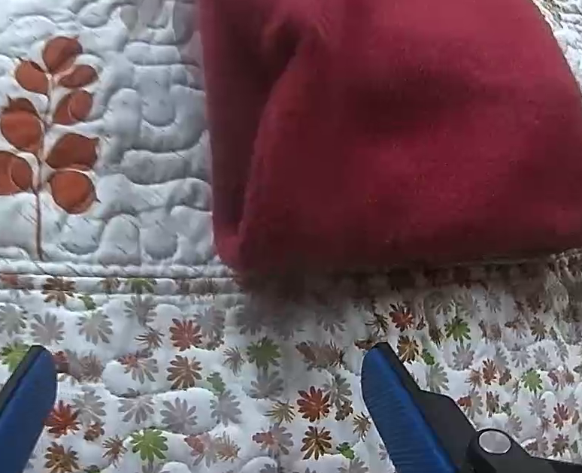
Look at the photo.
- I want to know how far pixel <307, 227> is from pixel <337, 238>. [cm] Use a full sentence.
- The straight-line distance between pixel <307, 227> and pixel <337, 238> is 1.5cm.
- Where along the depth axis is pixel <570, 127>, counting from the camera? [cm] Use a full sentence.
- Judging by eye, pixel <570, 127> is 22.4cm from the camera.
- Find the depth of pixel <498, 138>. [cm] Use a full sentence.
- The z-distance from the camera to pixel <498, 138> is 20.9cm.
